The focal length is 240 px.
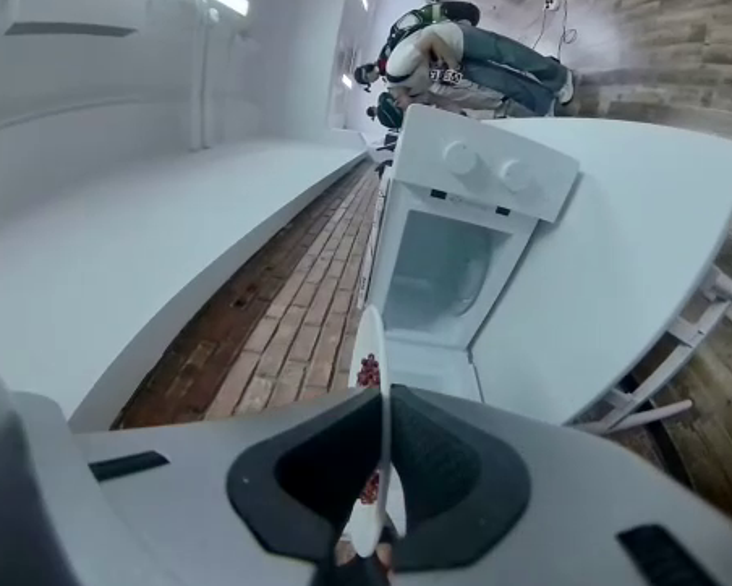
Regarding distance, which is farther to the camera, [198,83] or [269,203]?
[198,83]

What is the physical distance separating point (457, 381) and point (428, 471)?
42.3 centimetres

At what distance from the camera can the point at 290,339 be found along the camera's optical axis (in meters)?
0.64

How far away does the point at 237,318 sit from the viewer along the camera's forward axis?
0.66 meters

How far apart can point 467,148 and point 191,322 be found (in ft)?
2.45

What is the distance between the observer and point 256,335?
624mm

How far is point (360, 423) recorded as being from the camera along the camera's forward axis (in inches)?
3.53

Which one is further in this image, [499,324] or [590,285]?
[499,324]

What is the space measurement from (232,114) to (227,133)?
229mm

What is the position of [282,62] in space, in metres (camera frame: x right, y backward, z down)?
(-1.102, -2.199, -2.774)

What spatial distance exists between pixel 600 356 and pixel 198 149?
286.5 centimetres

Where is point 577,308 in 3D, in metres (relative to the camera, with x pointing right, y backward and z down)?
(0.256, -0.237, 0.024)

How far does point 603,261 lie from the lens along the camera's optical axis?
0.20m

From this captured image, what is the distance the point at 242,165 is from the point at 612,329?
1.91m

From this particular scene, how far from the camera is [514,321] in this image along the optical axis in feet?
1.23

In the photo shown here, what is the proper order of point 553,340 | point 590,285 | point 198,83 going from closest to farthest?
point 590,285 → point 553,340 → point 198,83

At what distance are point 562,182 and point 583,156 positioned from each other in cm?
5.5

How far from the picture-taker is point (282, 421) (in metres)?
0.07

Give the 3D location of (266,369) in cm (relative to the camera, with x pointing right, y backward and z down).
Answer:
(-23.3, -55.1, 18.1)

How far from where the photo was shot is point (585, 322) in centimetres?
22.1

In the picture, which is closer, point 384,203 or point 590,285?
point 590,285

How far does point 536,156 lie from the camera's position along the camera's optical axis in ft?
0.75

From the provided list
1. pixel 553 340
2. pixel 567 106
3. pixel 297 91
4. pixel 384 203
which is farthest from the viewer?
pixel 297 91
